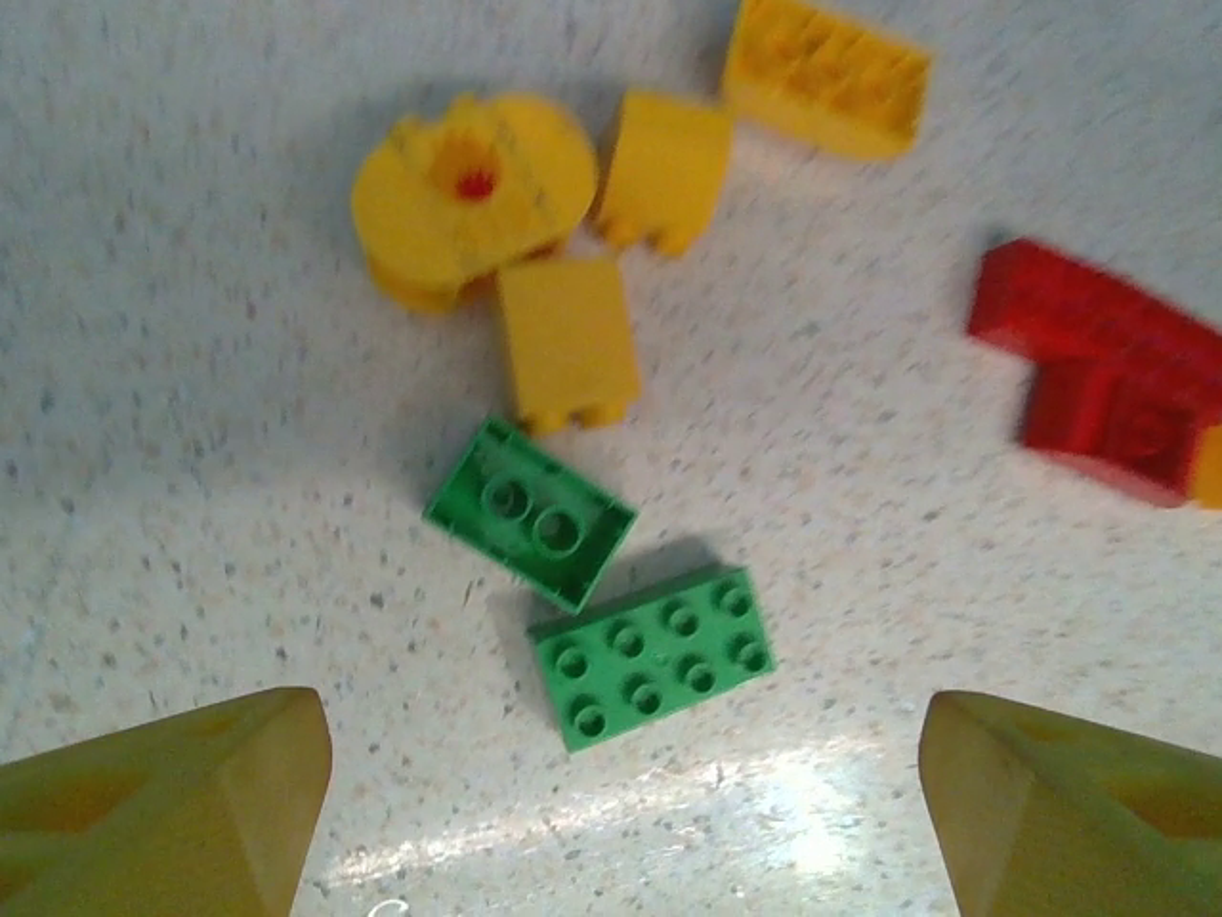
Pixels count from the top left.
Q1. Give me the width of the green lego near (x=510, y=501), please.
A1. 1.2 in

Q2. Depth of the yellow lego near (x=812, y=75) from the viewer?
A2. 8.7 in

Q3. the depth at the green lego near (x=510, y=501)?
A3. 7.9 in

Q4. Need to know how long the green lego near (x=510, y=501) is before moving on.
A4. 1.9 in

